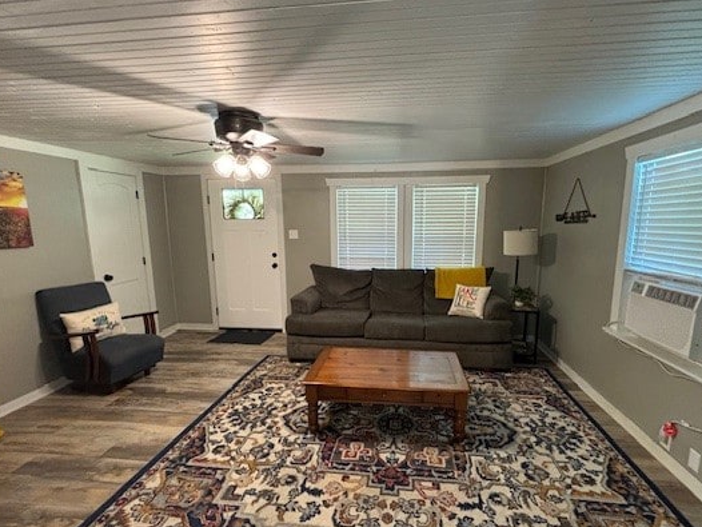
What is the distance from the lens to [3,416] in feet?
9.42

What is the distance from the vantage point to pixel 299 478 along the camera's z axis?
205 centimetres

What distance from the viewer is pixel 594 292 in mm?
2937

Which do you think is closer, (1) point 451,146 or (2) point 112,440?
(2) point 112,440

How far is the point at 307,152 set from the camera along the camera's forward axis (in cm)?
252

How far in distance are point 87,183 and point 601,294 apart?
4953mm

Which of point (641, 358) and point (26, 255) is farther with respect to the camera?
point (26, 255)

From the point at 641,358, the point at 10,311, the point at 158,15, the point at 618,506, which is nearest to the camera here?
the point at 158,15

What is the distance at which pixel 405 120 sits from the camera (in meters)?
2.56

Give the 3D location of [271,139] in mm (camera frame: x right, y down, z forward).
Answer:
(-502, -794, 2338)

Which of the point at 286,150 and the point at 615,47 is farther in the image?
the point at 286,150

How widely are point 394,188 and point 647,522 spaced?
148 inches

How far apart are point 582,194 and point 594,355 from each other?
1.48 metres

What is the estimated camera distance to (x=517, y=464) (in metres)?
2.08

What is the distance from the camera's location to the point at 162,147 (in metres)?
3.50

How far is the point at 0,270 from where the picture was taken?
2962mm

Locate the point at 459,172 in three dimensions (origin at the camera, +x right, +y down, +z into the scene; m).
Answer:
(1.36, -1.12, 4.34)

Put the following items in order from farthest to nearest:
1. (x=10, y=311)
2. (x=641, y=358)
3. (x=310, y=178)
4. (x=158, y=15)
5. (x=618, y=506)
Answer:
(x=310, y=178) → (x=10, y=311) → (x=641, y=358) → (x=618, y=506) → (x=158, y=15)

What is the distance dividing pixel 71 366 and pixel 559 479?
3845 millimetres

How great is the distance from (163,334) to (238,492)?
11.2 feet

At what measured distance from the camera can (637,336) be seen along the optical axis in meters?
2.41

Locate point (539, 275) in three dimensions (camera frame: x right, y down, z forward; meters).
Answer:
(2.31, 0.15, 4.18)

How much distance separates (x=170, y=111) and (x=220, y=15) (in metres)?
1.32
